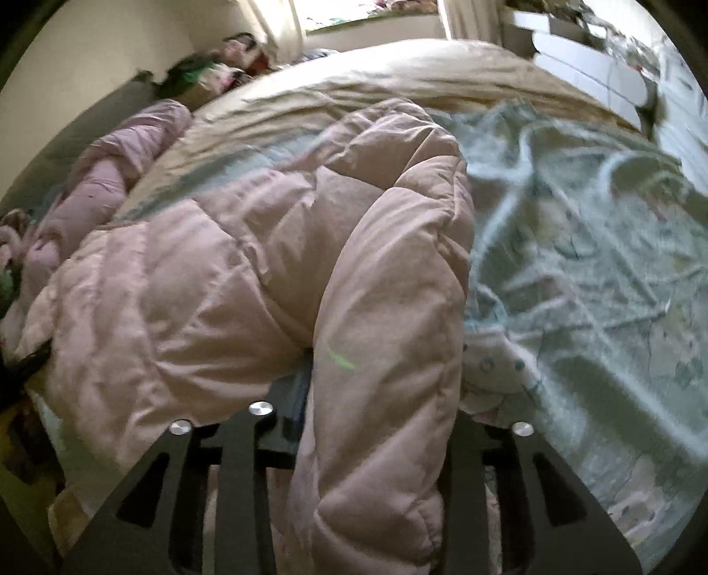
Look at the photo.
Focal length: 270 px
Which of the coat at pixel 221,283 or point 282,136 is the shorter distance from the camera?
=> The coat at pixel 221,283.
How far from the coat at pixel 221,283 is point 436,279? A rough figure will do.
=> Roughly 101 millimeters.
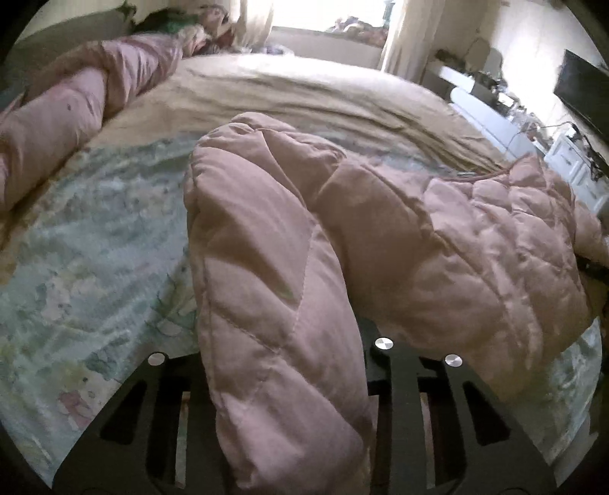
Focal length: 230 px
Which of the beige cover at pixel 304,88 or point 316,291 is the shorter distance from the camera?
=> Point 316,291.
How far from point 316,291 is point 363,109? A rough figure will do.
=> Roughly 654 millimeters.
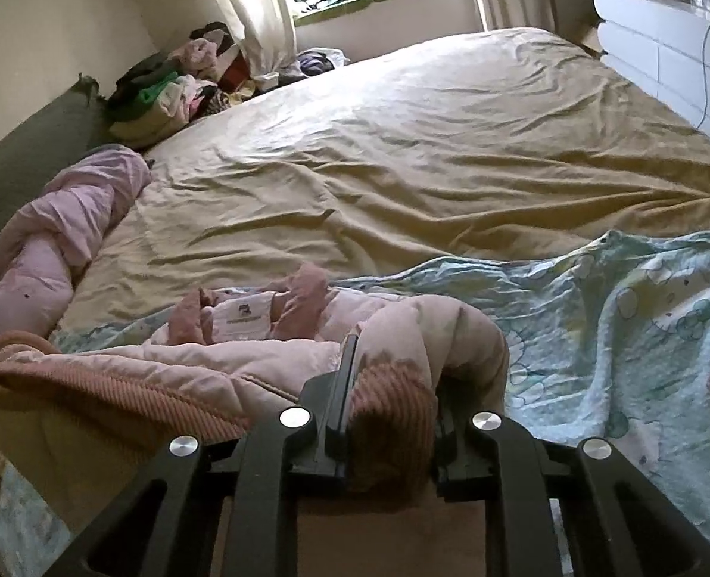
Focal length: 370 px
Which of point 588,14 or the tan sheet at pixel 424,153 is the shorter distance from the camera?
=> The tan sheet at pixel 424,153.
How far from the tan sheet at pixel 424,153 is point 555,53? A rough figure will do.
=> Roughly 621 millimeters.
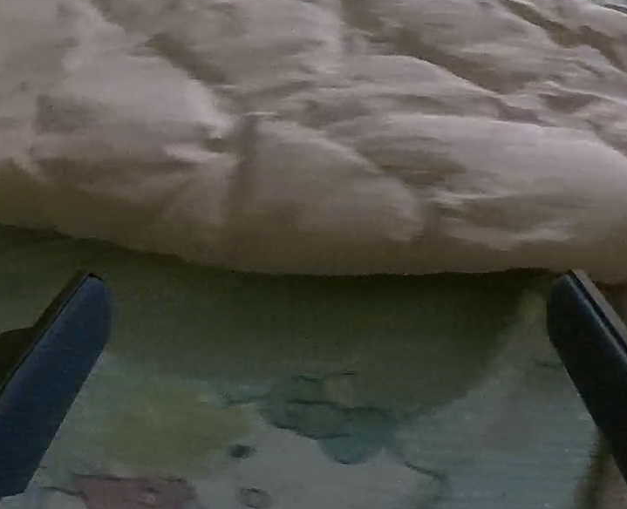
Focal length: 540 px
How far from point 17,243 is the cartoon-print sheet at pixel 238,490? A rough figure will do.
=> Roughly 121 millimeters.
